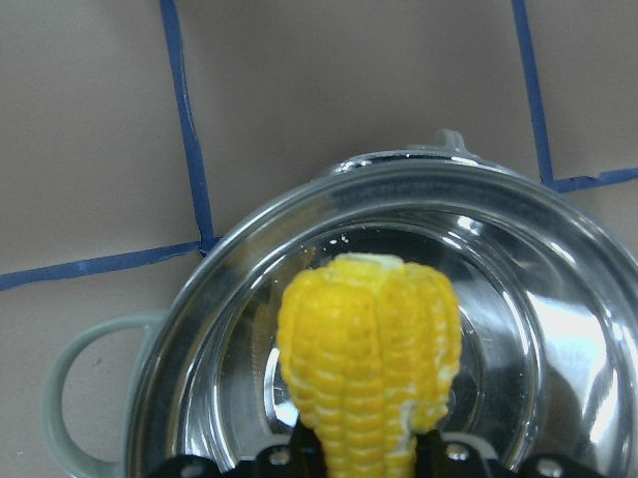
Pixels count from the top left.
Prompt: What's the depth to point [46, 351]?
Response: 30.1 cm

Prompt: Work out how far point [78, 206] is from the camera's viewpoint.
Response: 30.2 cm

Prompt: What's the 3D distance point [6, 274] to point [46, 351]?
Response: 5.3 cm

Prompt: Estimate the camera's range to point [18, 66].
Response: 29.7 cm

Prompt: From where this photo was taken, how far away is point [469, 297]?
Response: 27.7 cm

